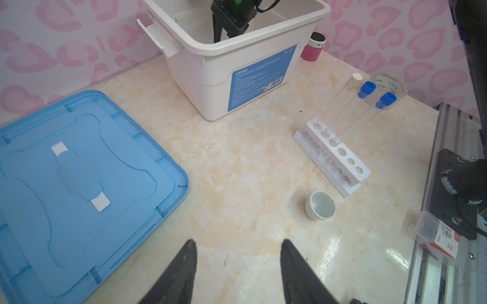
the white bin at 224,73 depth - 29 centimetres
the white holed rack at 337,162 camera depth - 32 centimetres
fingertip distance (the blue lid at 369,87) - 27 centimetres
sideways alignment to the white holed rack - right 19 centimetres
Camera frame vertical offset sign from the gripper's centerline for the white bin - up
